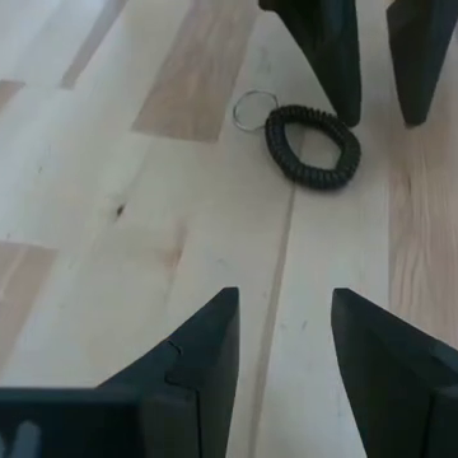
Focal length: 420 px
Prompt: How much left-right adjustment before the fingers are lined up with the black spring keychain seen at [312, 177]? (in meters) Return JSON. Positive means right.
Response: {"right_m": 0.020}

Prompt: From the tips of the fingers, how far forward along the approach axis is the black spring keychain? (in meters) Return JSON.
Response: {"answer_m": 0.092}

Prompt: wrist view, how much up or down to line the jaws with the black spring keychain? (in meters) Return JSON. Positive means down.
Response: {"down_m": -0.012}

